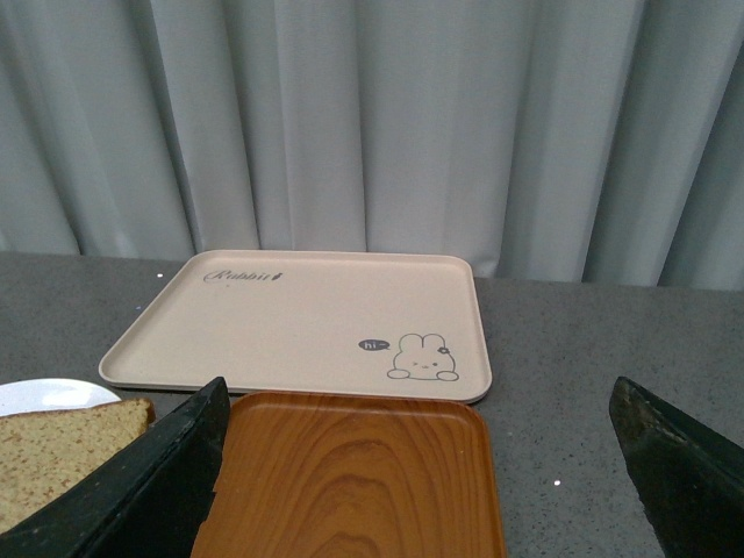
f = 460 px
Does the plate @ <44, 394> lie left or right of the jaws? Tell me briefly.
Left, no doubt.
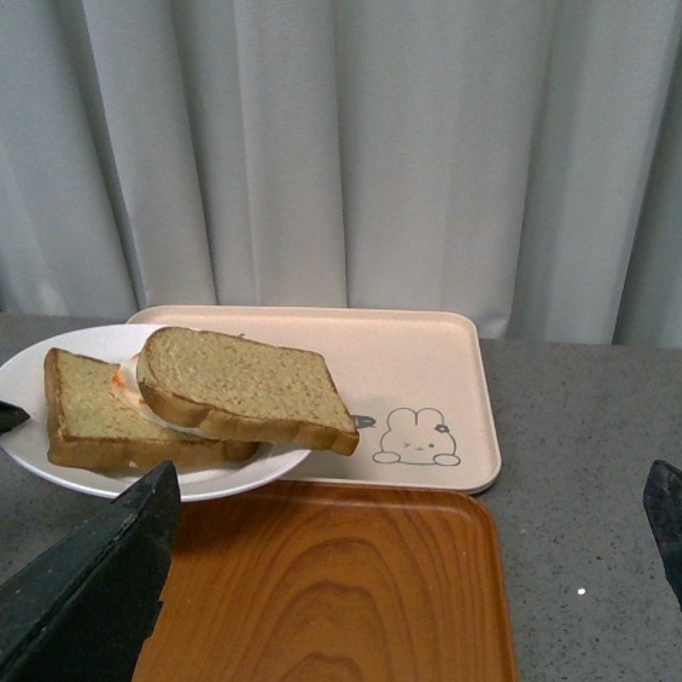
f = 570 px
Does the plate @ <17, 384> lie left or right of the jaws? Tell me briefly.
Left, no doubt.
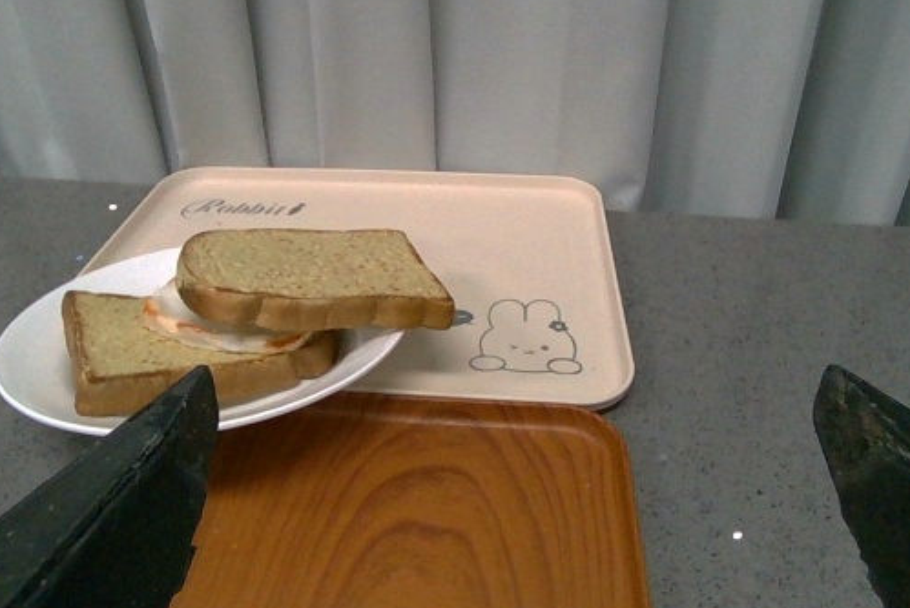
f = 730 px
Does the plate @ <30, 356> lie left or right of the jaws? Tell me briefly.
Left, no doubt.
